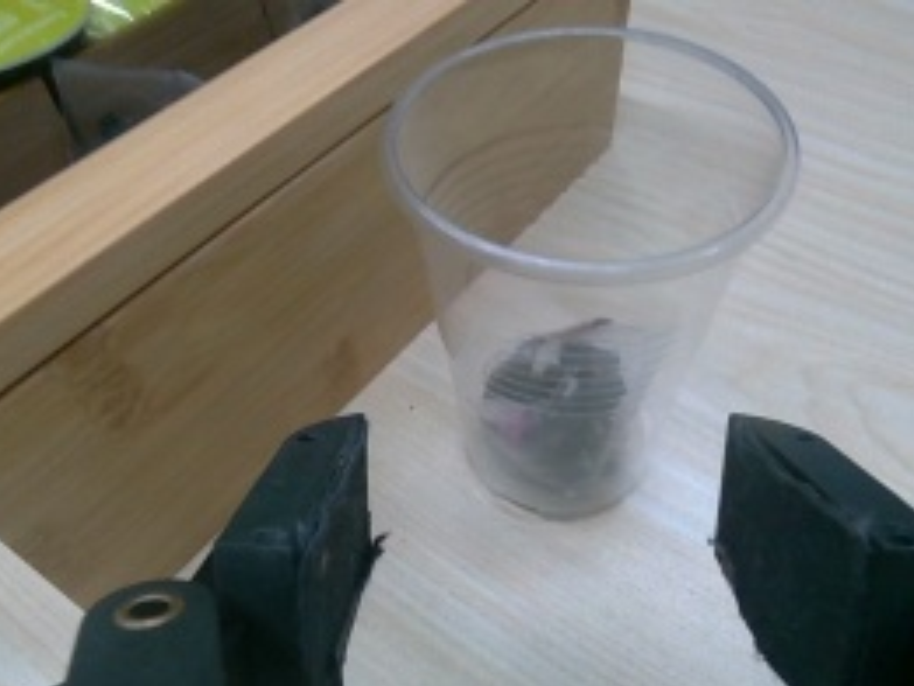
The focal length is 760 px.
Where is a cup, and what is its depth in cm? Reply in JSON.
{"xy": [590, 148], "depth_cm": 17.2}
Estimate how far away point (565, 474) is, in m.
0.175
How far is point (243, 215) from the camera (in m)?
0.149
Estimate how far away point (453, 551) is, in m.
0.188
